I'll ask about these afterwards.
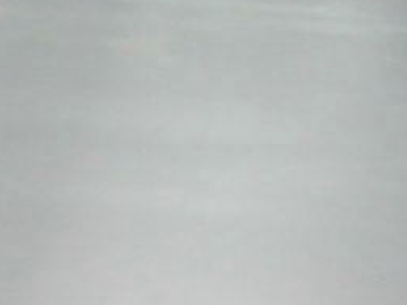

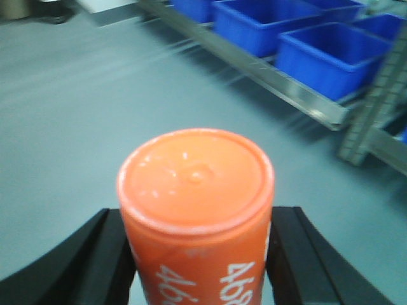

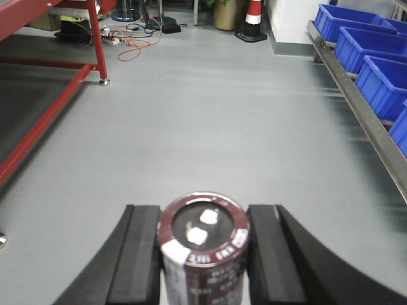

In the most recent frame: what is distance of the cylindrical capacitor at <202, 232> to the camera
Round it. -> 0.1m
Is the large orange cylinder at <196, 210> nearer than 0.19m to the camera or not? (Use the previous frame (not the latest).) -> yes
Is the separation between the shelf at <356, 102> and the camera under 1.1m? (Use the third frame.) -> no
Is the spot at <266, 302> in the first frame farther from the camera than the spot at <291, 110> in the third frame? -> no
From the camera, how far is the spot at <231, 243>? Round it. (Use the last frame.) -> 0.1m
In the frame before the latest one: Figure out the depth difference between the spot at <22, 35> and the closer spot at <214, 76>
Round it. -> 0.3m
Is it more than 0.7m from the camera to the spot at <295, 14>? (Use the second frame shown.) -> yes
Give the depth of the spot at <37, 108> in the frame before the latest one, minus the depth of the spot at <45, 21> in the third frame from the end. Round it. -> -0.7m
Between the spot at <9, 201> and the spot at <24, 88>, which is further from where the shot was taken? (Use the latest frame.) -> the spot at <24, 88>
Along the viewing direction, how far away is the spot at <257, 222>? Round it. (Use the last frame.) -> 0.1m
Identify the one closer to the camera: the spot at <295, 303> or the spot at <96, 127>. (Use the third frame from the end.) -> the spot at <295, 303>
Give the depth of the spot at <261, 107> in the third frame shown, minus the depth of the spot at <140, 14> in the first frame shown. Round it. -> -0.5m
